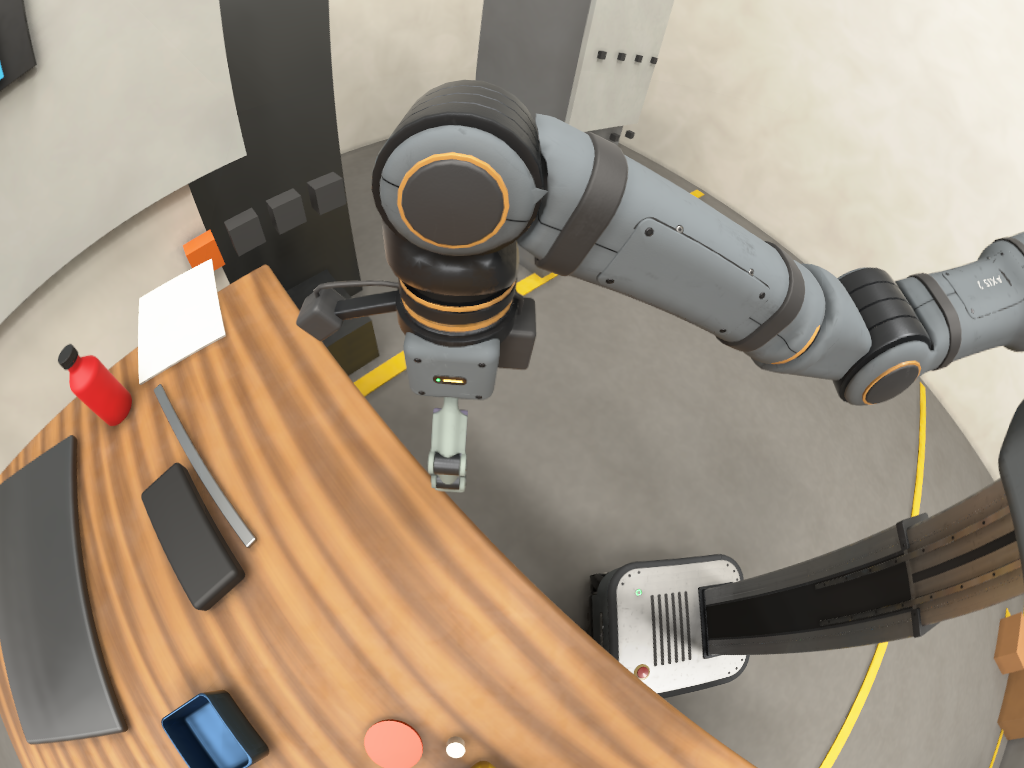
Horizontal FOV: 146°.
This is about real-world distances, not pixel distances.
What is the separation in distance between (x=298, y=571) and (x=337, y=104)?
3100 mm

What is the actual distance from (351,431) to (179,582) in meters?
0.308

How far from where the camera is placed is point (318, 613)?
1.149 feet

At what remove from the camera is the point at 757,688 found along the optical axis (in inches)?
38.78

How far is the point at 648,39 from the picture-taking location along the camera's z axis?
1.095m

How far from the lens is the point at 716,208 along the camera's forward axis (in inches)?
110.48

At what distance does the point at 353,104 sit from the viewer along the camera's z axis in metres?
2.335

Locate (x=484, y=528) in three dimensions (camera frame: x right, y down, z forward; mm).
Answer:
(-91, 477, 1267)

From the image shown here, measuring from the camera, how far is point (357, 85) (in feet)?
7.321

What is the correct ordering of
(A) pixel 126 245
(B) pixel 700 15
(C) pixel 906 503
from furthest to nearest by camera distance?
(B) pixel 700 15 > (C) pixel 906 503 > (A) pixel 126 245

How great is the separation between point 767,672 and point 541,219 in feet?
5.660

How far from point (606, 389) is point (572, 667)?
1357mm

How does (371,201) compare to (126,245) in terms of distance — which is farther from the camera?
(371,201)

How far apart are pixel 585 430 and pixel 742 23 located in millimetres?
3204

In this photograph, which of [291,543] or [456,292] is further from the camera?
[291,543]

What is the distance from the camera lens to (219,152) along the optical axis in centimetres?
60.9

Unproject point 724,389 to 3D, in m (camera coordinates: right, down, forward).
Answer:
(1.008, 0.026, 1.729)

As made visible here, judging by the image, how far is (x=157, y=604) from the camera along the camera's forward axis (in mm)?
302

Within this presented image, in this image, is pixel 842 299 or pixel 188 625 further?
pixel 188 625

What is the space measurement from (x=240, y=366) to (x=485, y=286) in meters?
0.509

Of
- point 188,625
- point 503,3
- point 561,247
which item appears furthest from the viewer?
point 503,3

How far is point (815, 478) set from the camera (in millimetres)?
1511

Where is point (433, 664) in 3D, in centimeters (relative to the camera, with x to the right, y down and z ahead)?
(-8.1, 29.0, 34.1)
